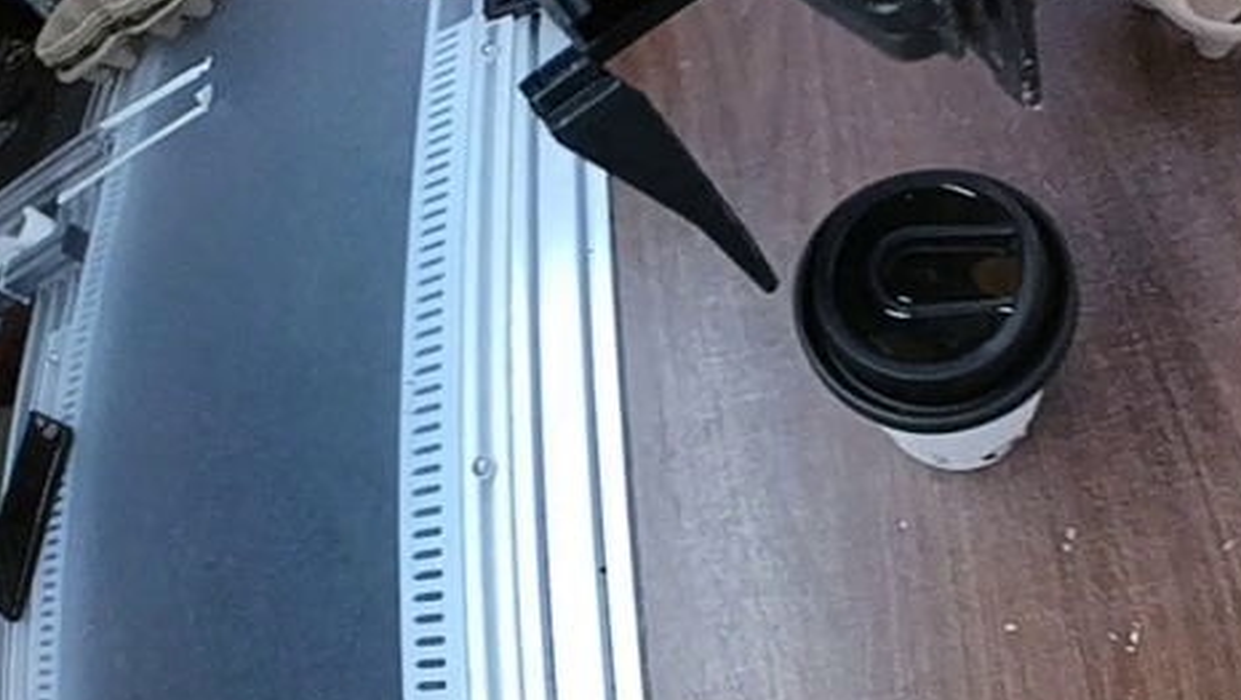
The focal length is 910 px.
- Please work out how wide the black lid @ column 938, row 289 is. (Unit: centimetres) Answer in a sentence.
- From the image, the width of the black lid @ column 938, row 289 is estimated at 8.7 centimetres.
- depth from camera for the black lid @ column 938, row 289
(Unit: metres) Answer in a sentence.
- Measured from the camera, the black lid @ column 938, row 289 is 0.262 metres away.
